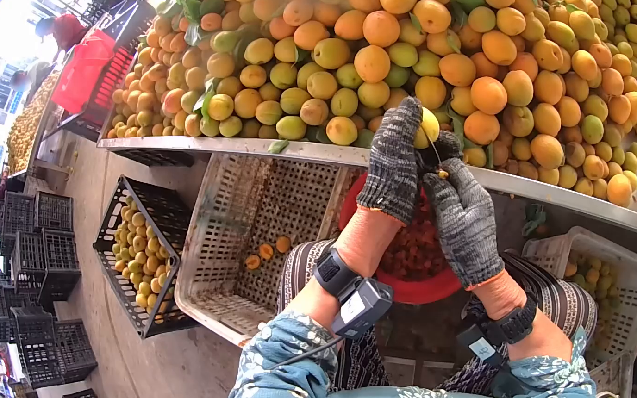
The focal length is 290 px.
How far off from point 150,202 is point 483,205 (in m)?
0.960

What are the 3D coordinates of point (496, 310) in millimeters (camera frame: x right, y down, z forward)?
(182, 112, 234)

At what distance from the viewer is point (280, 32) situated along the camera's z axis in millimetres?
405

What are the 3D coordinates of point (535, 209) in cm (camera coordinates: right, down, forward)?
(63.5, 1.5, 66.0)

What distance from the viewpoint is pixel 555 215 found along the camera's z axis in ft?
1.997

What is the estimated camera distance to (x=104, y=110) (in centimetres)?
67.1

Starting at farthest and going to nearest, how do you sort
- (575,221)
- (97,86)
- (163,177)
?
(163,177) → (97,86) → (575,221)

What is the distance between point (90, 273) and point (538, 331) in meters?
1.971

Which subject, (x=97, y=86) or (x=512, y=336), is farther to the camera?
(x=97, y=86)

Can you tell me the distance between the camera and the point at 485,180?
0.326 metres

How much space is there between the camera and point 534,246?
1.961 feet

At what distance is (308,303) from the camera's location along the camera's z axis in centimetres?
29.1

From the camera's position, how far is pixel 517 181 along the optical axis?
30.7 cm

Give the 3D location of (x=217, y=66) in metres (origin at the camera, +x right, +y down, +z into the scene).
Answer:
(-0.180, -0.236, 0.443)

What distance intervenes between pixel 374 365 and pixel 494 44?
0.487 meters

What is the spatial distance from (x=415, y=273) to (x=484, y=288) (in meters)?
0.426

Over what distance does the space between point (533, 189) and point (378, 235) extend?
0.755 feet

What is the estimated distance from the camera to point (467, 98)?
0.339 m

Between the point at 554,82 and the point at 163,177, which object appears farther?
the point at 163,177

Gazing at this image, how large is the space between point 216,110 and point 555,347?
580 millimetres

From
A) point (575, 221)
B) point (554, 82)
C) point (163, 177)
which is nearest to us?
point (554, 82)

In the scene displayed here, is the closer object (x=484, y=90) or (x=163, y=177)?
(x=484, y=90)

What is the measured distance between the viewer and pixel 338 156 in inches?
15.62
